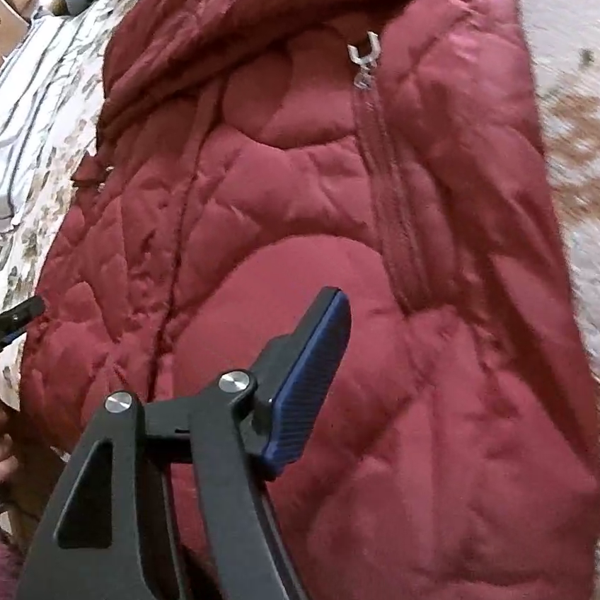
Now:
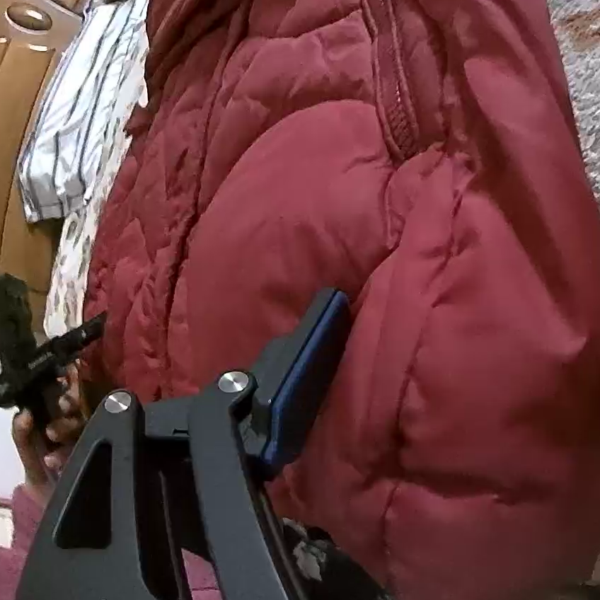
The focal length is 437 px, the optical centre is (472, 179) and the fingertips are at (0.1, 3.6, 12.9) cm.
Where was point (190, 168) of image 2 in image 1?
[162, 257]
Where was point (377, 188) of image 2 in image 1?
[394, 340]
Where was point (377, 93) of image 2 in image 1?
[381, 240]
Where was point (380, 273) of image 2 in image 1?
[411, 419]
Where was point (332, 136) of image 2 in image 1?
[344, 283]
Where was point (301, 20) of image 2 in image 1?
[291, 133]
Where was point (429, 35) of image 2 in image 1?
[440, 199]
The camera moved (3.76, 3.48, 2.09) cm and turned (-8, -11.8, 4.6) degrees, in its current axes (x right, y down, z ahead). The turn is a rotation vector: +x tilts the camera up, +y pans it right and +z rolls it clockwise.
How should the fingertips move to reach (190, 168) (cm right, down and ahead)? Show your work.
Same point in image 1: (162, 257)
Lens distortion: too large to triangulate
Estimated depth ≈ 23.0 cm
Right of the camera ≈ -17.5 cm
Down from the camera ≈ -0.7 cm
From the fingertips = (right, down, depth) - fingertips = (-17.5, -0.7, 23.0) - (0.1, 3.6, 12.9) = (-17.6, -4.3, 10.1) cm
If I closed now, would that point be between the fingertips? no
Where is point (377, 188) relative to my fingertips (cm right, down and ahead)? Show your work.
Same point in image 1: (394, 340)
Lens distortion: small
Without the rotation = (394, 340) rotated by (8, 11.8, -4.6) degrees = (496, 274)
Shift in x = 496 - 377 = 119 px
Pixels from centre = 496 - 472 = 24 px
Depth = (focal length × move right - pixels from centre × move ahead) / shift = (437 × 3.76 - 24 × 2.09) / 119 = (1643.12 - 50.16) / 119 = 1592.96 / 119 = 13.4 cm
Right of the camera = (x - centre x) × depth / focal length = (377 - 472) × 13.4 / 437 = -2.9 cm
Down from the camera = (y - centre y) × depth / focal length = (188 - 179) × 13.4 / 437 = 0.3 cm
From the fingertips = (right, down, depth) - fingertips = (-2.9, 0.3, 13.4) - (0.1, 3.6, 12.9) = (-3.0, -3.3, 0.5) cm
If I closed now, would that point be between the fingertips? no
